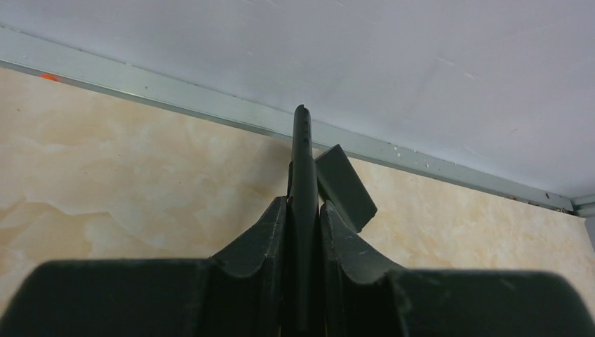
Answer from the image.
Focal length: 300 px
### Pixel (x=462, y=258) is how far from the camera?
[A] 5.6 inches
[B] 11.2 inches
B

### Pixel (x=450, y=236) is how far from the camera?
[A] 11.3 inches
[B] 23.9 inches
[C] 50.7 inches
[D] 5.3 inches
A

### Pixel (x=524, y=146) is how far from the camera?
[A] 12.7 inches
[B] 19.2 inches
A

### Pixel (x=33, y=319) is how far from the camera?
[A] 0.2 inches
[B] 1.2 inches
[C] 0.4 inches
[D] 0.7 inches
B

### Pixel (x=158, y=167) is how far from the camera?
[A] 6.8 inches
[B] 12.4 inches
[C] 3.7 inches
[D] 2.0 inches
A

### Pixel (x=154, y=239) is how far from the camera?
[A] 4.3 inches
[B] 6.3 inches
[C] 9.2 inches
B

